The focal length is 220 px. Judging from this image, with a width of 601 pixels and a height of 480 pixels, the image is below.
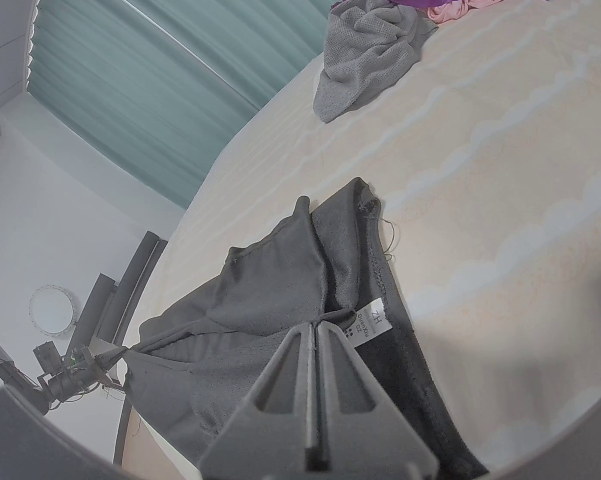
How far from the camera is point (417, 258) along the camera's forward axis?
122mm

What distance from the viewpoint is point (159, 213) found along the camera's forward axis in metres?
2.310

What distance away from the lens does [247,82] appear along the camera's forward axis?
4.254 feet

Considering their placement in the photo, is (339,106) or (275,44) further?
(275,44)

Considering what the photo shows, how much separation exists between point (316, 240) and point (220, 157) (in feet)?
4.192

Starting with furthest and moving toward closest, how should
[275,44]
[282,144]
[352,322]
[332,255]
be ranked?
[275,44] → [282,144] → [332,255] → [352,322]

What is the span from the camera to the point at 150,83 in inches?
51.88

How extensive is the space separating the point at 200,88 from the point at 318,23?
964mm

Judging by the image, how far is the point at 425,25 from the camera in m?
0.215

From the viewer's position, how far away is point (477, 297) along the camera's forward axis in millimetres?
88

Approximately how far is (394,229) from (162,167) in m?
2.548

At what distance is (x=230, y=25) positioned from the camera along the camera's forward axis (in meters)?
0.985

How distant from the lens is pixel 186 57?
3.808 feet

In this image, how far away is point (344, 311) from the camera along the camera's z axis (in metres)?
0.126

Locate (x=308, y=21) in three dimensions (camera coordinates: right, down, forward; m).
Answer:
(0.036, -1.276, 0.947)

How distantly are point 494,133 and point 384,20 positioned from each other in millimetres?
230

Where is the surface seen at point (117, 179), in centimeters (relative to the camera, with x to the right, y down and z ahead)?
(-200.7, -59.2, 198.1)

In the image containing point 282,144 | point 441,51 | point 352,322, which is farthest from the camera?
point 282,144

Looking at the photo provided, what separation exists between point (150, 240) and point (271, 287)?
2.521 m

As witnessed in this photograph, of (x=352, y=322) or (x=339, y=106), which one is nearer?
(x=352, y=322)

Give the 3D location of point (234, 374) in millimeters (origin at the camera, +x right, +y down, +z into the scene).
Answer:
(-53, 108, 164)

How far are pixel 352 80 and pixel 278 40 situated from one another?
1315 mm

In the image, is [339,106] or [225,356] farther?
[339,106]
